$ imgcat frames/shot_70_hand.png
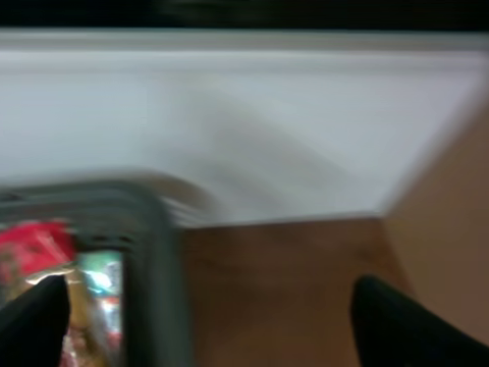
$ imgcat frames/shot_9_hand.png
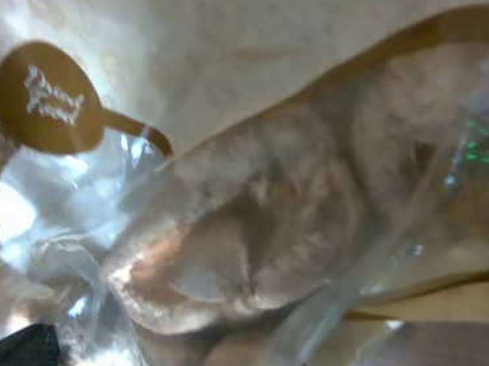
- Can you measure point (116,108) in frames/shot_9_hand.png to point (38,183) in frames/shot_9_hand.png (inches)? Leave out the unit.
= 1.0
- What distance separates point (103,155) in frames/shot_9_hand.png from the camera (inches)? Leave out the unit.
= 3.5
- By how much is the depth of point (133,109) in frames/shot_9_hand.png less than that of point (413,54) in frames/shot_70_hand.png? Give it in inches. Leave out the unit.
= 14.5
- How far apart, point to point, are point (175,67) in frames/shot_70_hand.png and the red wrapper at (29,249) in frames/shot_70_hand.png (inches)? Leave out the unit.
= 10.6
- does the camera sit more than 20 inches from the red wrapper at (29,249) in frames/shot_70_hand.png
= no
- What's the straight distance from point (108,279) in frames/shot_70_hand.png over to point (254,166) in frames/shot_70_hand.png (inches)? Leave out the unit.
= 11.2
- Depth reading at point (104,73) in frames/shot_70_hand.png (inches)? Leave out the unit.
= 14.5
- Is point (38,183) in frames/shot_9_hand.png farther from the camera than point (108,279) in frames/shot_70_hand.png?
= no
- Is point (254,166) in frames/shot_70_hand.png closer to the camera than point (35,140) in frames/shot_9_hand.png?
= no
